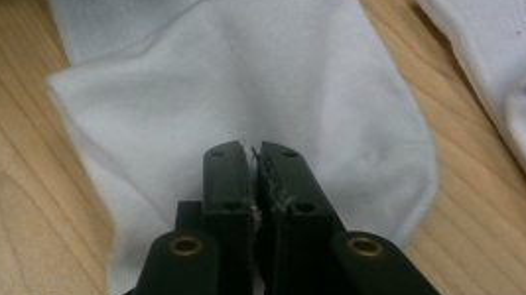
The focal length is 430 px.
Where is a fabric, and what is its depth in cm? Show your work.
Pixel: (266, 67)
Opposite edges: (90, 176), (404, 84)
Span in the image = √((404 - 90)² + (176 - 84)²) = 327 px
Physical span ≈ 7.5 cm
Depth = focal length × physical span / span in the image = 430 × 7.5 / 327 = 9.9 cm
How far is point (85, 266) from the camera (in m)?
0.108
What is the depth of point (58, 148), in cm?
12.0
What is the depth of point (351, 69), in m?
0.100
